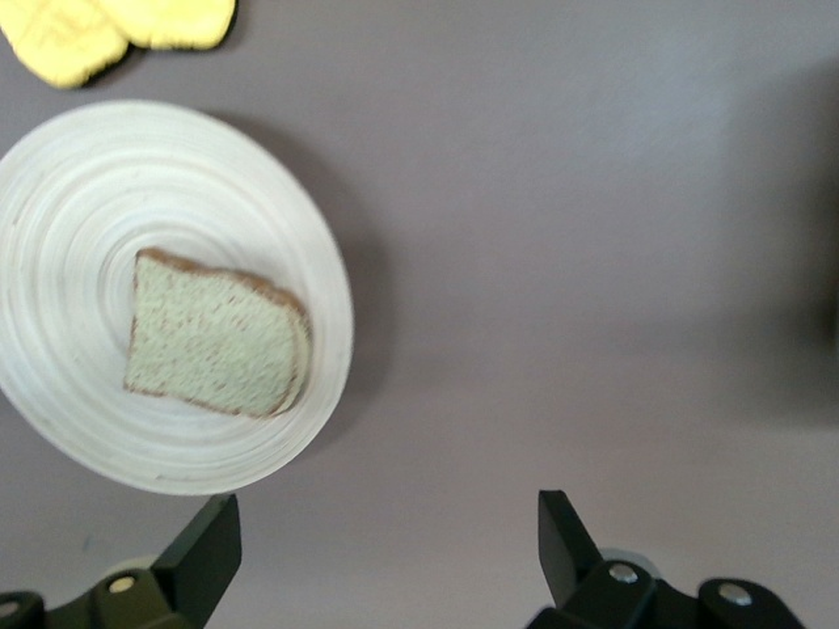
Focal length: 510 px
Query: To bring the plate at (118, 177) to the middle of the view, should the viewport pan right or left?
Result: left
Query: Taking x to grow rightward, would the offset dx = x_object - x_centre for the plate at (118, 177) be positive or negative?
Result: negative
